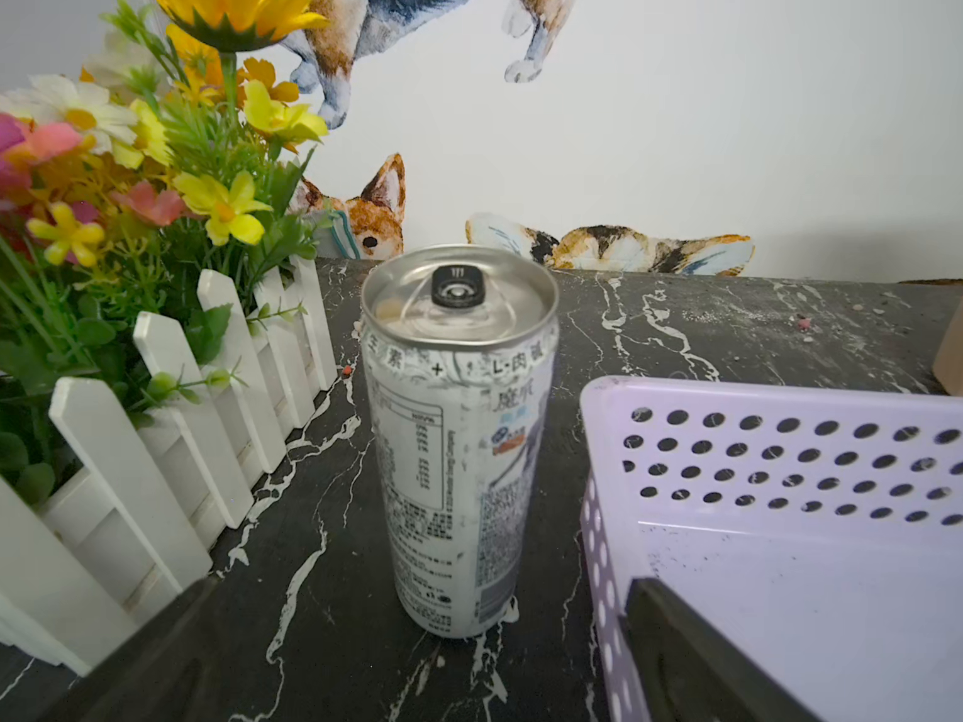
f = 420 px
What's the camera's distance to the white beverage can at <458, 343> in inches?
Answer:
3.9
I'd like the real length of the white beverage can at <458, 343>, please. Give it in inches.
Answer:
5.8
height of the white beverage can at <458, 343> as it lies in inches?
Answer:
5.7
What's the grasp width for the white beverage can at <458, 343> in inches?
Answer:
1.9
